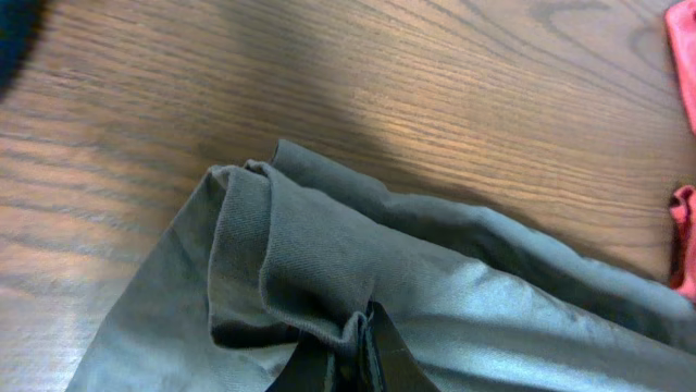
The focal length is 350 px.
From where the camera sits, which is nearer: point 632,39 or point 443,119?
point 443,119

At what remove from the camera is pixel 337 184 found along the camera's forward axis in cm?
20.4

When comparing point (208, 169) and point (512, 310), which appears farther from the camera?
point (512, 310)

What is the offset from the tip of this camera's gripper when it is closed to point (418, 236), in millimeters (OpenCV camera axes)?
(45, -8, 136)

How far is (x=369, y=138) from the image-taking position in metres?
0.232

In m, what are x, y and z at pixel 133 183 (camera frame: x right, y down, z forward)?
(-0.110, -0.007, 0.178)

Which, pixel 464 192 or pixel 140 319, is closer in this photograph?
pixel 140 319

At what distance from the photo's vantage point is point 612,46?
0.348 meters

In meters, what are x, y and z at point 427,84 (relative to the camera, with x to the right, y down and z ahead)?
(0.056, -0.081, 0.255)

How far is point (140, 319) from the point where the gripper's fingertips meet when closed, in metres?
0.122

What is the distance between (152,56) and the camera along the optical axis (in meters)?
0.187

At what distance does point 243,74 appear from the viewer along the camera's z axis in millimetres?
204

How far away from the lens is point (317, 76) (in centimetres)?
22.2

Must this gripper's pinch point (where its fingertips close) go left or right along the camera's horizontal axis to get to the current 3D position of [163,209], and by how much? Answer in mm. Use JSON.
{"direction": "left", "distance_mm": 96}

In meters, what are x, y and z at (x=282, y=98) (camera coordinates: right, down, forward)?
(-0.041, -0.059, 0.212)

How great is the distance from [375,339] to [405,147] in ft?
0.606

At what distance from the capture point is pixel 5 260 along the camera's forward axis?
0.510ft

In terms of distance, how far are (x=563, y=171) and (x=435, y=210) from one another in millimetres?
149

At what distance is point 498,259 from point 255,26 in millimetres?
227

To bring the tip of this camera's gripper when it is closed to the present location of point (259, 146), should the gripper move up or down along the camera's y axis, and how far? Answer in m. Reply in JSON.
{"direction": "up", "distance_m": 0.063}

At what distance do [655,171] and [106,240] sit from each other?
471 mm

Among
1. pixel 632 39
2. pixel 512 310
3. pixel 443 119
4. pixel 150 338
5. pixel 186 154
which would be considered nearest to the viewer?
pixel 150 338

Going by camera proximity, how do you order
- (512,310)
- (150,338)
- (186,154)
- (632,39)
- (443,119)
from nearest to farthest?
(150,338) < (186,154) < (512,310) < (443,119) < (632,39)

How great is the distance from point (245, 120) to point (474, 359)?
204 mm

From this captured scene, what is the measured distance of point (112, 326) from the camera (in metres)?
0.161

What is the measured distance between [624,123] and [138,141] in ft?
1.359

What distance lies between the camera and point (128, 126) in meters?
0.179
